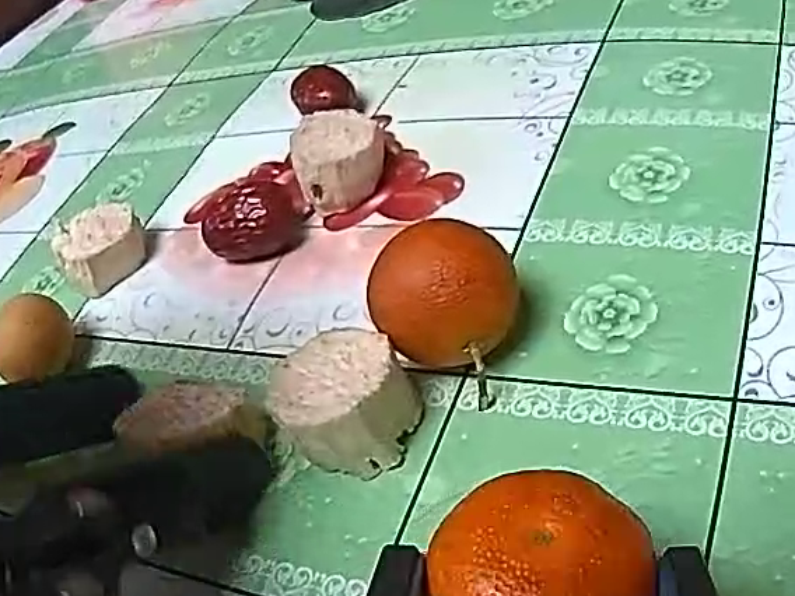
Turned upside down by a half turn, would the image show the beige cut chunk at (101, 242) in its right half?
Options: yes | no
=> yes
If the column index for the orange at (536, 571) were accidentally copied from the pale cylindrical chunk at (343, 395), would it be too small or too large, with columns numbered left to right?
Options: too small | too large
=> too small
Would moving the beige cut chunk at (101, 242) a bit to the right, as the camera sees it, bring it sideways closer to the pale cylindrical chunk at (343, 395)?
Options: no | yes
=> yes
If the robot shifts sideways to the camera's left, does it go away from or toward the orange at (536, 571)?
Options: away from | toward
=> away from
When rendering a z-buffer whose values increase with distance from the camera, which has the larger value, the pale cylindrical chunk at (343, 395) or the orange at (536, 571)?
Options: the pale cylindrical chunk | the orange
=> the pale cylindrical chunk
